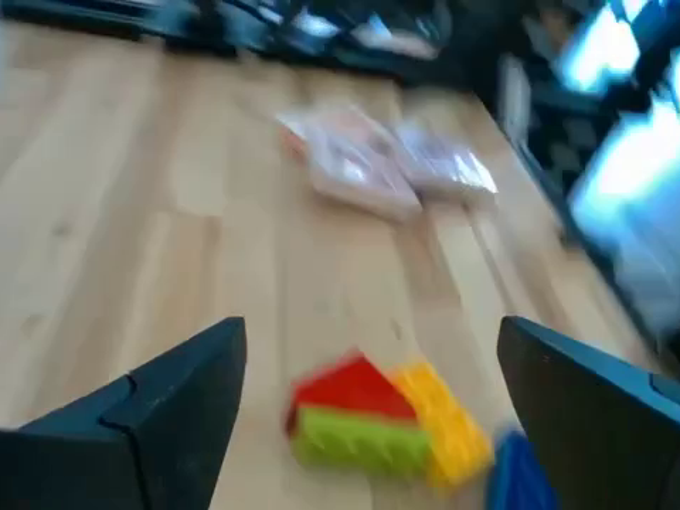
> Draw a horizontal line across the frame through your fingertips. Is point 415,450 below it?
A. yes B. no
A. yes
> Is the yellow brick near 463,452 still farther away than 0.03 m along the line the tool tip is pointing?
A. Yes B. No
A. Yes
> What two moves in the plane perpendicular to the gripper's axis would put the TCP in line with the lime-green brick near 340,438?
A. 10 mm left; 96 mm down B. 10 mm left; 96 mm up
A. 10 mm left; 96 mm down
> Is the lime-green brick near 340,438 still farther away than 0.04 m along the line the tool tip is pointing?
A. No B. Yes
B. Yes
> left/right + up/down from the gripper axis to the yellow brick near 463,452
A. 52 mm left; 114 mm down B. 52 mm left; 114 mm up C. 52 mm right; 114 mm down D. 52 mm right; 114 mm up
C. 52 mm right; 114 mm down
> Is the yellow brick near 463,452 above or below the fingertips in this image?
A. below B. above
A. below
